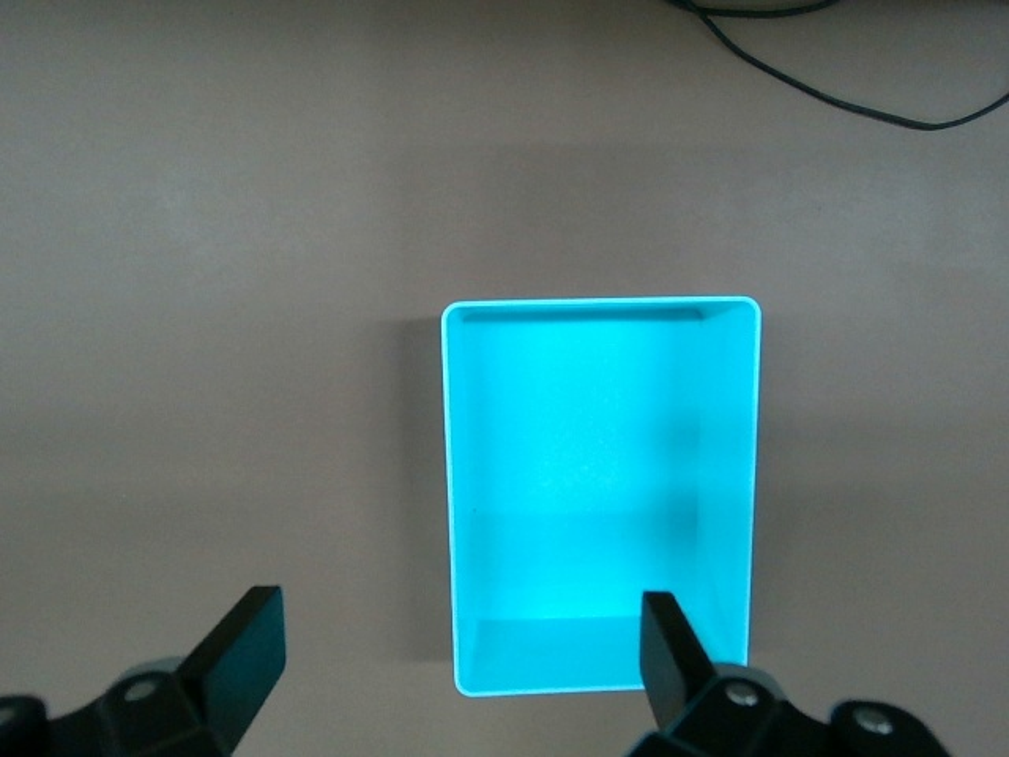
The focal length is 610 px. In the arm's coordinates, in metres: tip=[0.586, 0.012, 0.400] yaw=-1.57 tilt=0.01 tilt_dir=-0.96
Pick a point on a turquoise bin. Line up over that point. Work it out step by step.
Turquoise bin: pixel (601, 417)
Where the gripper would land: (487, 400)
Error right in the image: about 0.104 m
Error up in the image: about -0.017 m
Image right, in the arm's axes = (cos(yaw), sin(yaw)) = (cos(-1.57), sin(-1.57)) = (0.001, -1.000)
Image up, in the arm's axes = (-sin(yaw), cos(yaw)) = (1.000, 0.001)
Move = error right * image right + error up * image up = 0.104 * (0.001, -1.000) + (-0.017) * (1.000, 0.001) = (-0.017, -0.104) m
Target = tip + move = (0.586, 0.012) + (-0.017, -0.104) = (0.569, -0.092) m
Distance to move = sqrt((-0.017)^2 + (-0.104)^2) = 0.105 m
Lined up before moving (within 0.02 m)? 0.105 >= 0.02, so no
